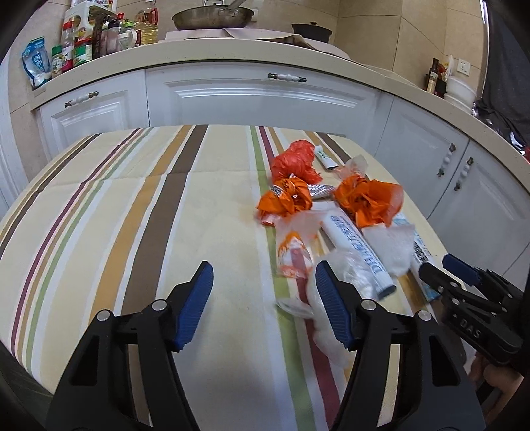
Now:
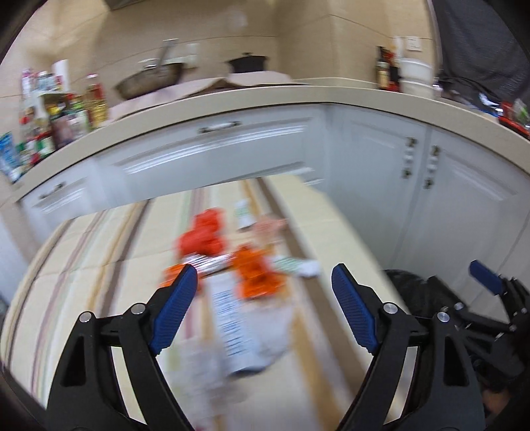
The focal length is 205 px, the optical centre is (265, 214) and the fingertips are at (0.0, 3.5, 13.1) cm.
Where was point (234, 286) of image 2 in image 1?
[343, 214]
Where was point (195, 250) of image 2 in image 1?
[293, 172]
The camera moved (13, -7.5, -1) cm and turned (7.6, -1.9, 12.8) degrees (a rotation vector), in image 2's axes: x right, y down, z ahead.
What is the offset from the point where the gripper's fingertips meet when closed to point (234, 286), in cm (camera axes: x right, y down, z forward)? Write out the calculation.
In image 1: (343, 214)
Lens distortion: small
With the camera's turn undone = (343, 214) rotated by (-7.6, 1.9, -12.8) degrees = (352, 223)
Disparity in x = 352 - 234 = 118 px
Pixels from centre = 352 - 265 = 87 px
Depth = (focal length * move right - pixels from centre * move ahead) / disparity = (205 * 13 - 87 * (-1)) / 118 = (2665 - (-87)) / 118 = 2752 / 118 = 23.3 cm
Right of the camera ~ -3.8 cm
Down from the camera ~ 8.6 cm
From the fingertips = (right, down, depth) - fingertips = (-3.8, 8.6, 23.3) - (0.0, 3.5, 13.1) = (-3.8, 5.1, 10.2) cm
Between the fingers? no
